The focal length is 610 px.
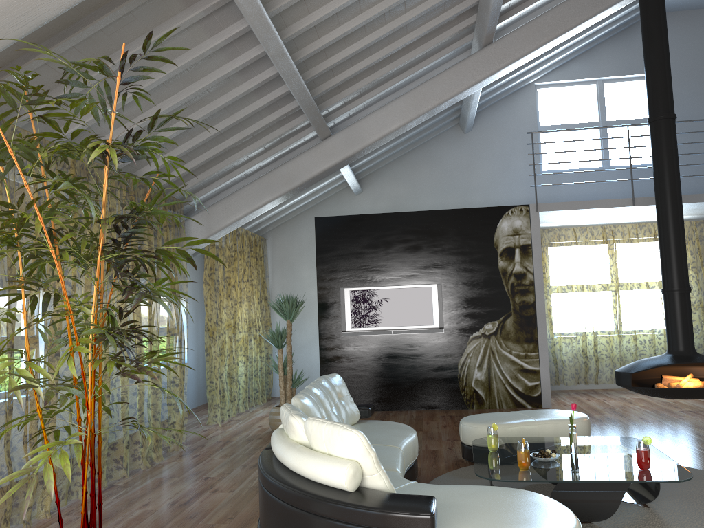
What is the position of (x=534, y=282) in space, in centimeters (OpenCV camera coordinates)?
(235, 23, 784)

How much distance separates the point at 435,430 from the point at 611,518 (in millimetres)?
3008

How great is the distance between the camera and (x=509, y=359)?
780cm

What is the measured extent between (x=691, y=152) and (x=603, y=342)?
577 cm

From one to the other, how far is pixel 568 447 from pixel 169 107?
12.8 ft

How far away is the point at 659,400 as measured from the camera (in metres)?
7.93

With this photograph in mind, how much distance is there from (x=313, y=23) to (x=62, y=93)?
1934 millimetres

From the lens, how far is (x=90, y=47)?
382 centimetres

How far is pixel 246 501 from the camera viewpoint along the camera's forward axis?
14.0ft

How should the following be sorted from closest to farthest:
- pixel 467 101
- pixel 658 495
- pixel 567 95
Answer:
pixel 658 495, pixel 467 101, pixel 567 95

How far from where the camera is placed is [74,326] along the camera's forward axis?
2.44 meters

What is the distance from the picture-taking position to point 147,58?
261cm

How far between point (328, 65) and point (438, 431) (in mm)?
3869

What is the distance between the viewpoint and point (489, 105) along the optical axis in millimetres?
9713

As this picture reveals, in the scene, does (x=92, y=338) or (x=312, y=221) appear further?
(x=312, y=221)

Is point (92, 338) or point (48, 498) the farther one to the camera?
point (48, 498)

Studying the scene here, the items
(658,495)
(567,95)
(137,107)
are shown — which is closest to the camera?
(658,495)

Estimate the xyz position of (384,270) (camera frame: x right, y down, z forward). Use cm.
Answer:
(43, 9, 808)

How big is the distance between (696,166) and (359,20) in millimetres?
6681

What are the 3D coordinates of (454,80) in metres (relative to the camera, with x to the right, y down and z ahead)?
(1.10, -1.97, 6.54)

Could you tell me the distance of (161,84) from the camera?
15.1ft

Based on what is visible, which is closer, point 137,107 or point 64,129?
point 64,129

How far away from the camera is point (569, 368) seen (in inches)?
540
